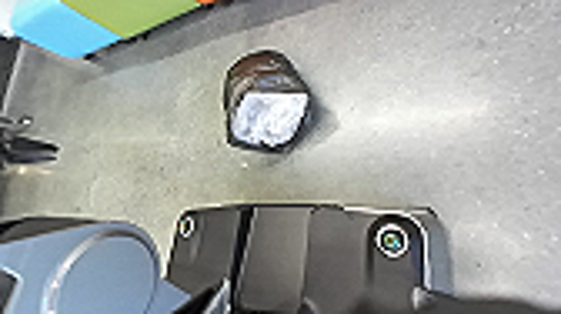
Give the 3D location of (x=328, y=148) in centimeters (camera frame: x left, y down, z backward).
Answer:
(-15.7, -2.7, -96.3)

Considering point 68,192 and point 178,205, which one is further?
point 68,192

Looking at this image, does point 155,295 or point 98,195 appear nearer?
point 155,295

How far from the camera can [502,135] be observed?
2.443 feet

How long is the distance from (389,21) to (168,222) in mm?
1123

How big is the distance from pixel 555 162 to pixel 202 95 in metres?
1.211

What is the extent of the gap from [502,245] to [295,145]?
2.034 feet

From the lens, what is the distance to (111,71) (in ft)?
5.980

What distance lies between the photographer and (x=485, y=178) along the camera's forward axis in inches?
29.15

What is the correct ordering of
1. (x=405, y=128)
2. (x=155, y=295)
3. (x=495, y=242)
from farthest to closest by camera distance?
1. (x=405, y=128)
2. (x=495, y=242)
3. (x=155, y=295)

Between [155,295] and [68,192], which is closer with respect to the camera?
[155,295]

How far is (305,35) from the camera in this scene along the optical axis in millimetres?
1119

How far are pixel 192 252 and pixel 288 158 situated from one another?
0.430m

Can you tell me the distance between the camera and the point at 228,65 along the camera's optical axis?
129.9cm

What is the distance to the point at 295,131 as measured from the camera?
977mm

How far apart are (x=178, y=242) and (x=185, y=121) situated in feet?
2.235

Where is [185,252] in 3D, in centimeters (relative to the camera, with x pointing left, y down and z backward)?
(25.3, 25.6, -80.9)

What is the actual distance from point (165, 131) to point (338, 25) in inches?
35.51

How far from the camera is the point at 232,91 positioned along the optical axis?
931 mm

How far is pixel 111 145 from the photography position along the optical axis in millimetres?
1639

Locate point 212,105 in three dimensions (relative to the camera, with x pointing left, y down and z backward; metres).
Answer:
(0.290, -0.223, -1.296)

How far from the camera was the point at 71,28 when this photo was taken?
156.3 cm

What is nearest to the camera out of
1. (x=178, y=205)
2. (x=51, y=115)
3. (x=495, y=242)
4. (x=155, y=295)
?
(x=155, y=295)
